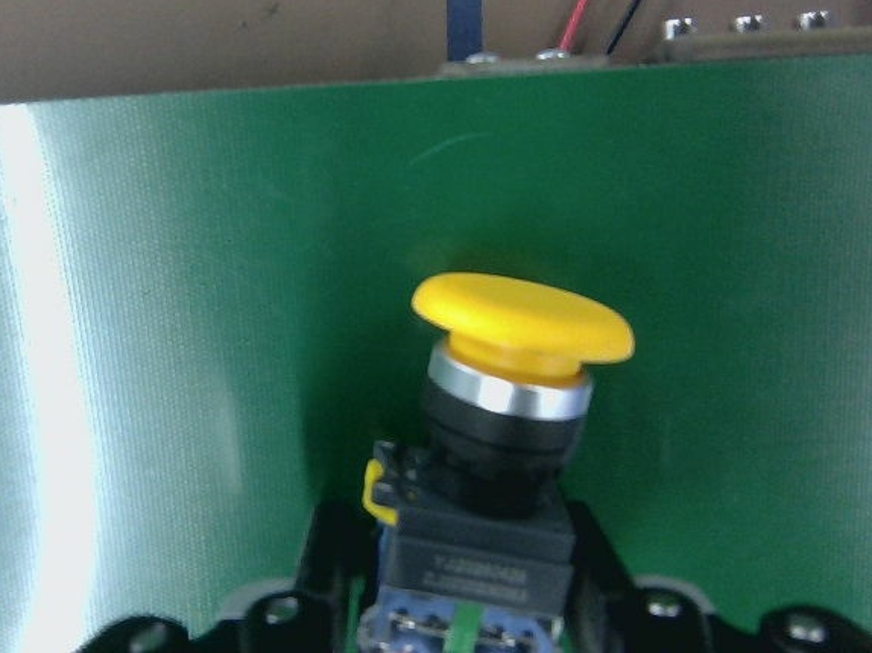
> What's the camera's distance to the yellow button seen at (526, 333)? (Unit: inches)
4.7 in.
